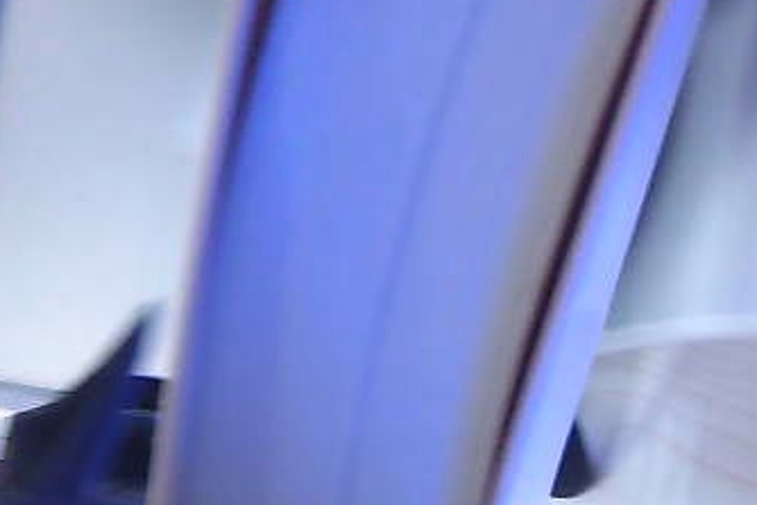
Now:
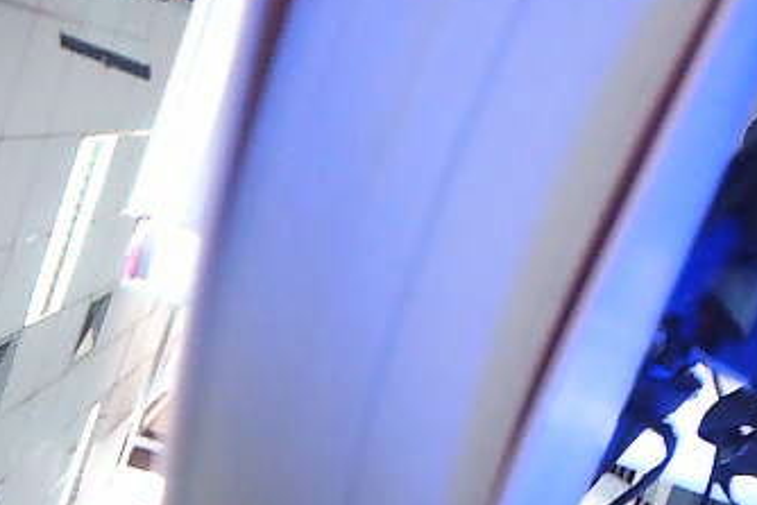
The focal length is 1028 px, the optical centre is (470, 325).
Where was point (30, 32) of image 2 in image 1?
out of view
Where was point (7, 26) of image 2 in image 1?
out of view
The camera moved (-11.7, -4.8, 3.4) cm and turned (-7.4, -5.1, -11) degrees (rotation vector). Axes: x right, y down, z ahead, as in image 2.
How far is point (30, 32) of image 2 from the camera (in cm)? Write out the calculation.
Match in image 1: out of view, so can't triangulate
Depth ≈ 387.5 cm
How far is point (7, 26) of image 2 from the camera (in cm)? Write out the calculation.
Match in image 1: out of view, so can't triangulate
Depth ≈ 369.9 cm
